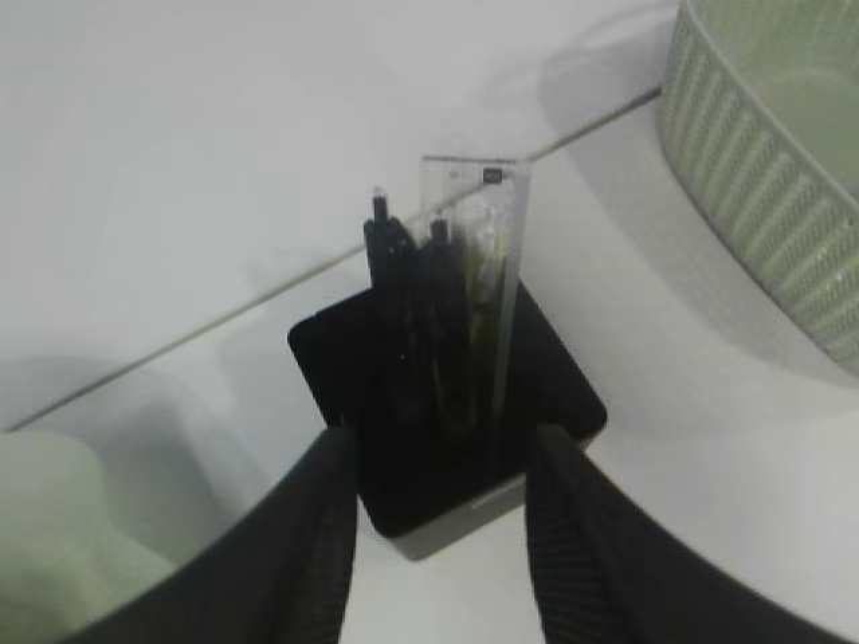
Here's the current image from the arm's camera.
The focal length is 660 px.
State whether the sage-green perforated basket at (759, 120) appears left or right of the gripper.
right
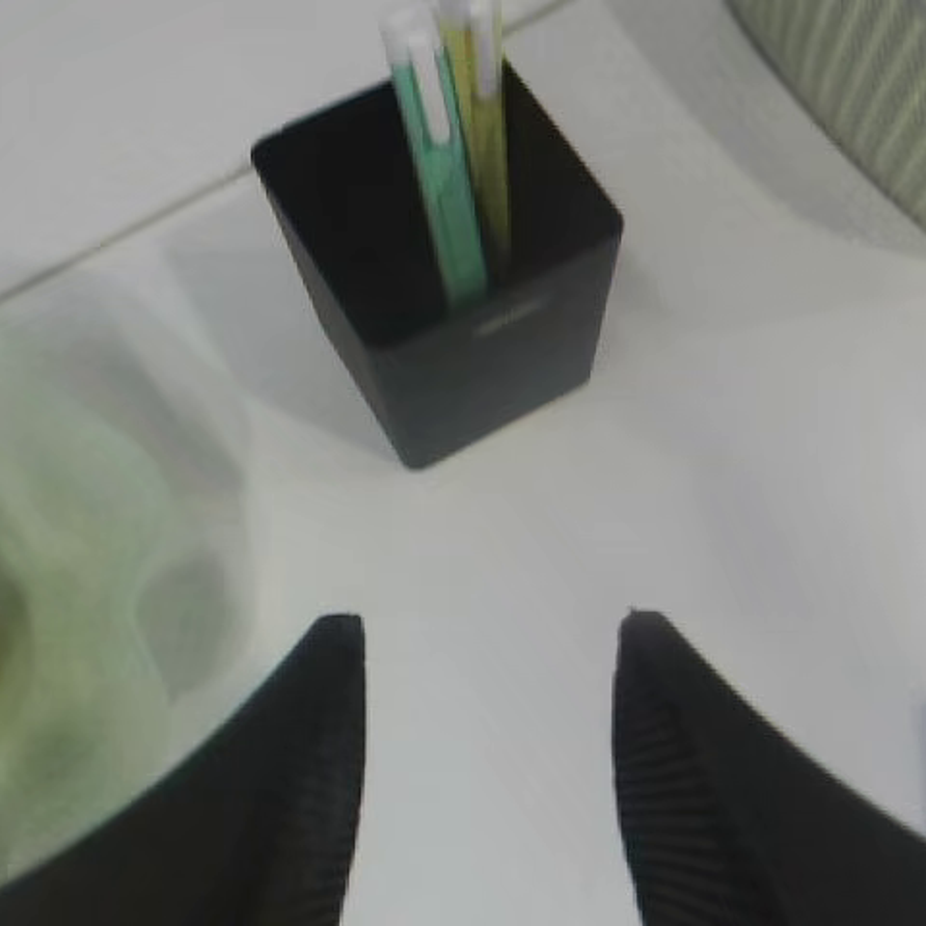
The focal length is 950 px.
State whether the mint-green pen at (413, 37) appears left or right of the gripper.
left
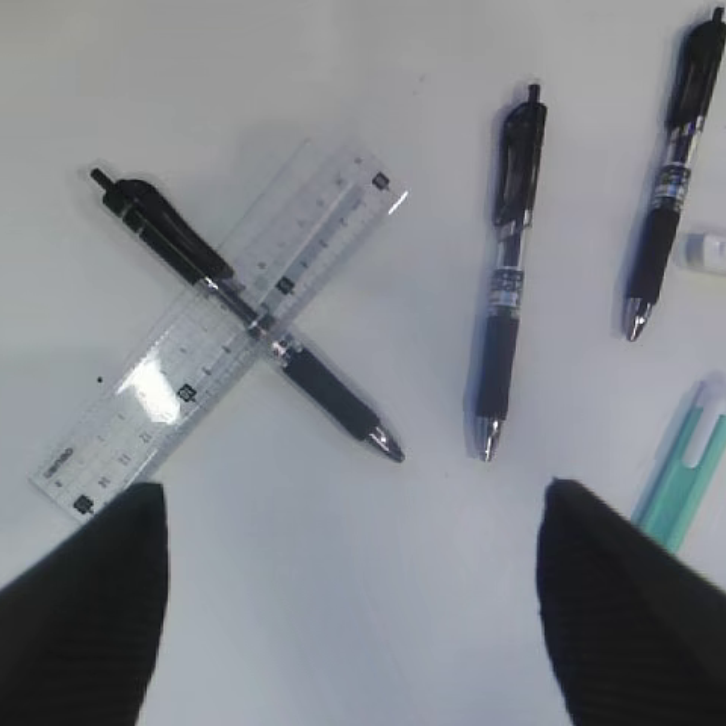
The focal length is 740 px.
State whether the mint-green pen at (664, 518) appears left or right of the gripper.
right
